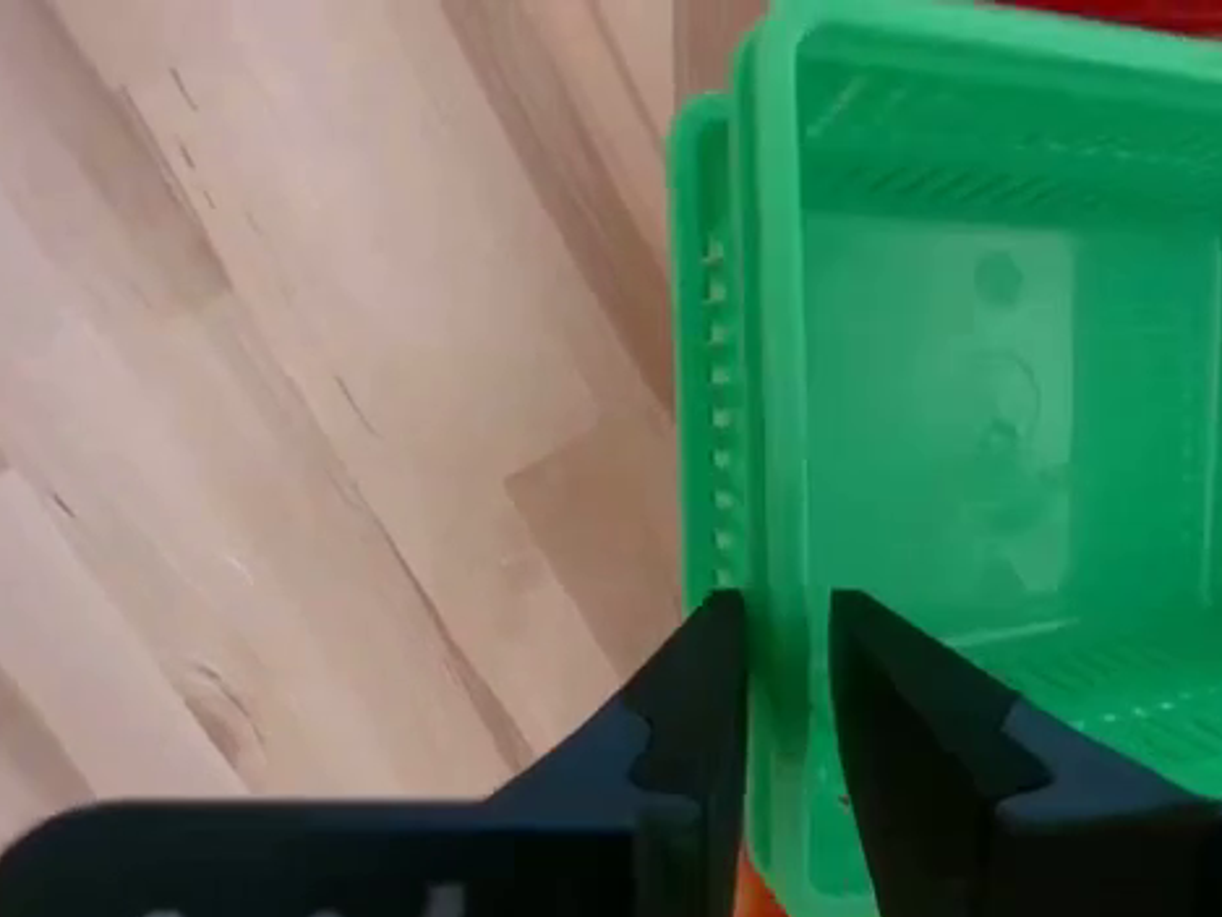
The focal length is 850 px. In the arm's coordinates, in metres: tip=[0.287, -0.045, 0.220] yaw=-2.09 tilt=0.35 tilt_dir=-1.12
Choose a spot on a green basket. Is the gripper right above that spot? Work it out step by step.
Green basket: at (1116, 416)
Spot straight below the gripper: (781, 604)
Offset right in the picture ≈ 0.107 m
Offset up in the picture ≈ 0.026 m
Picture right, in the arm's axes = (cos(yaw), sin(yaw)) = (cos(-2.09), sin(-2.09)) = (-0.496, -0.868)
Picture up, in the arm's axes = (-sin(yaw), cos(yaw)) = (0.868, -0.496)
Move = offset right × picture right + offset up × picture up = 0.107 × (-0.496, -0.868) + 0.026 × (0.868, -0.496) = (-0.031, -0.106) m
Goal = tip + move = (0.287, -0.045) + (-0.031, -0.106) = (0.256, -0.151) m
Distance to move = √((-0.031)² + (-0.106)²) = 0.110 m
Lined up (within 0.02 m)? 0.110 ≥ 0.02, so no
